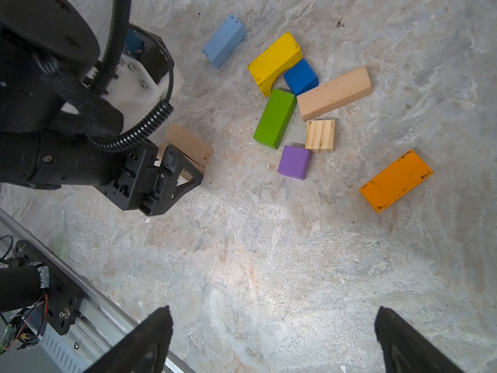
Printed on a clear overhead transparency and flipped over, which side of the orange bar would the dark-blue cube at <300, 78> show up on, right or left?
right
If something is placed just left of the orange bar in the picture, is it on the side of the orange bar that faces the dark-blue cube at <300, 78>?
yes
If each object's y is its pixel distance from the top edge of the image, which is farther from zero, the orange bar or the dark-blue cube at <300, 78>?
the orange bar
If you rotated this photo by 180 degrees, would the orange bar be the lower of the two, compared with the dark-blue cube at <300, 78>?
no
